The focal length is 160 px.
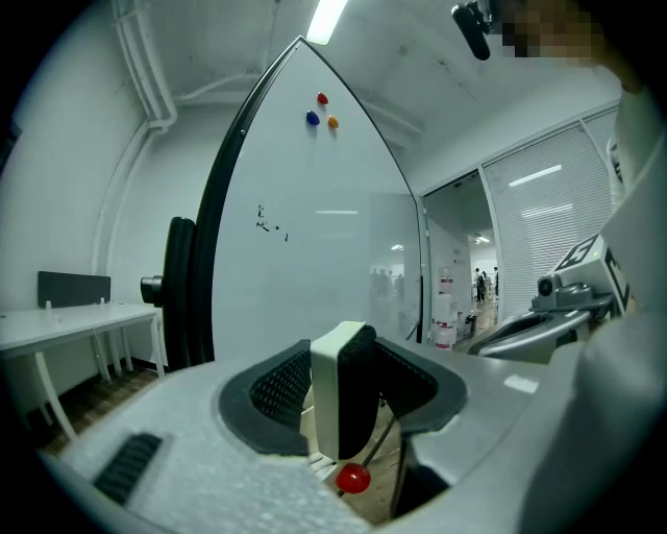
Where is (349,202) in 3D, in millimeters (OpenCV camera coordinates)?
(26, -125, 296)

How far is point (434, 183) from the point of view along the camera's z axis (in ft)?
5.82

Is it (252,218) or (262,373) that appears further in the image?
(252,218)

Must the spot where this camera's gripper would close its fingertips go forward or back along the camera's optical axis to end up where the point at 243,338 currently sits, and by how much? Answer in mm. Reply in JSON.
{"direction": "forward", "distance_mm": 21}

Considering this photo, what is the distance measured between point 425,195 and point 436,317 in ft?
5.84

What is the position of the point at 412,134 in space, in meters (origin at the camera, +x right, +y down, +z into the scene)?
(1.216, -2.126, 1.932)

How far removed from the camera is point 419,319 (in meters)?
0.99

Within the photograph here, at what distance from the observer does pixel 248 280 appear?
0.460 ft

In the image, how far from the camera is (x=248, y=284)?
14.0cm

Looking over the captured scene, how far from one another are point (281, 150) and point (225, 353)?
0.24 m

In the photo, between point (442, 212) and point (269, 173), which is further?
point (442, 212)

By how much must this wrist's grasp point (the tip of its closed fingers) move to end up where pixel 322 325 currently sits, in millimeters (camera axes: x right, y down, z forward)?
(-28, 34, 110)

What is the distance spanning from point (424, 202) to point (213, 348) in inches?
101.34

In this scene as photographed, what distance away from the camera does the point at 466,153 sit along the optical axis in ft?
4.30

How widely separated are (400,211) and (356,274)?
1.625 ft

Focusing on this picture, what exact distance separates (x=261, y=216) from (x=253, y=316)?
103 millimetres

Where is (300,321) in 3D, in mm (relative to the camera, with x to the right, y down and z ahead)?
(-45, 70, 189)

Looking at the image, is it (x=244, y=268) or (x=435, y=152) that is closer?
(x=244, y=268)

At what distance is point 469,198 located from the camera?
255.3cm

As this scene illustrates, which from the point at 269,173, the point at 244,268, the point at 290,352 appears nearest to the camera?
the point at 290,352

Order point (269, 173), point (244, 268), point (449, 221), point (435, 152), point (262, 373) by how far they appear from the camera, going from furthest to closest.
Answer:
point (449, 221), point (435, 152), point (269, 173), point (244, 268), point (262, 373)

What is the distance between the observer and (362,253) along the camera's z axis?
32.9cm

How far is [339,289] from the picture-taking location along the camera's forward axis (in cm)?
25.8

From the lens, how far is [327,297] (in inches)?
9.20

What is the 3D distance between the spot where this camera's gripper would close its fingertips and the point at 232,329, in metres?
0.10

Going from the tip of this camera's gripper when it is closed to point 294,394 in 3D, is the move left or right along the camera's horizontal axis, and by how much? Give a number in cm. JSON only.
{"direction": "left", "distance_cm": 3.0}

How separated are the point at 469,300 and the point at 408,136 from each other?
10.333 ft
